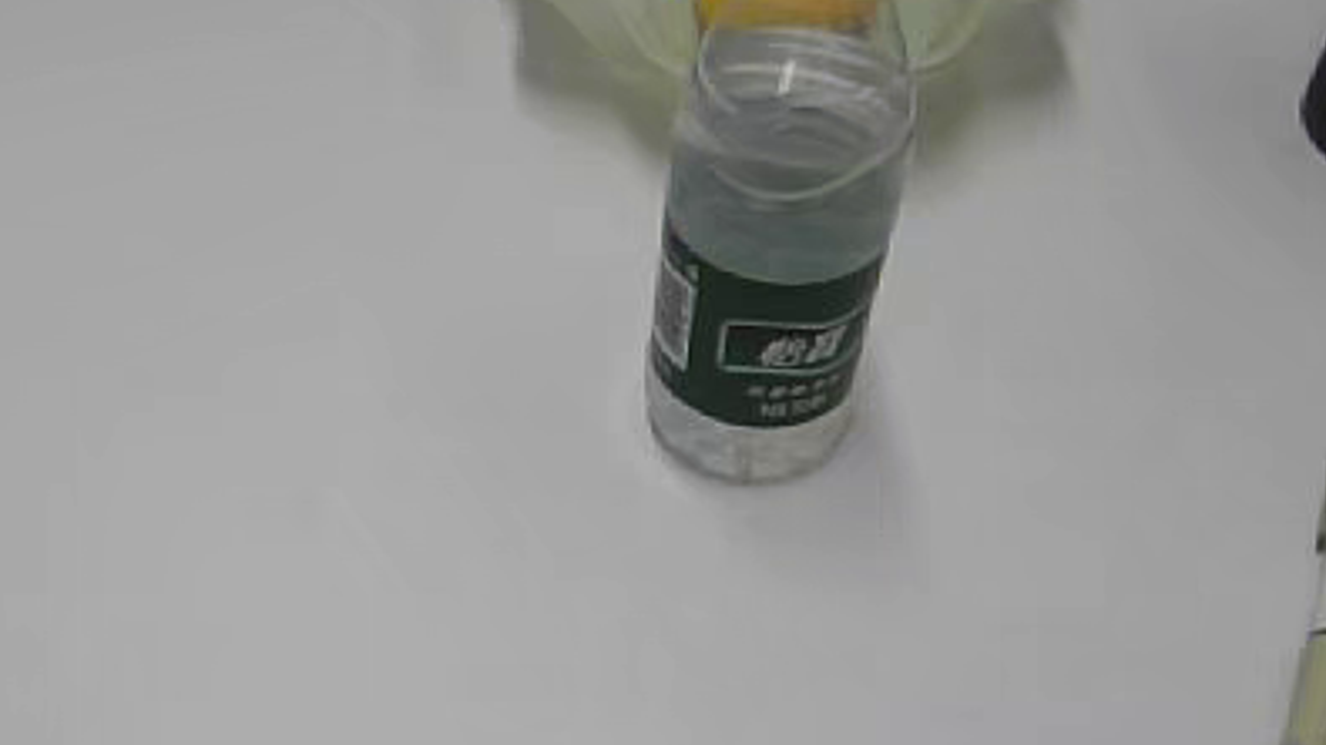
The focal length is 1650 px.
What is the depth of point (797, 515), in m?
0.446
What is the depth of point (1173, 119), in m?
0.570
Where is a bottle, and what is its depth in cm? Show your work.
Pixel: (797, 112)
Edge pixels: (674, 134), (899, 173)
Span in the image = √((899 − 674)² + (173 − 134)²) = 228 px
Physical span ≈ 5.3 cm
Depth = focal length × physical span / span in the image = 1650 × 5.3 / 228 = 38.4 cm
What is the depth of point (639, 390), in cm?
47.7
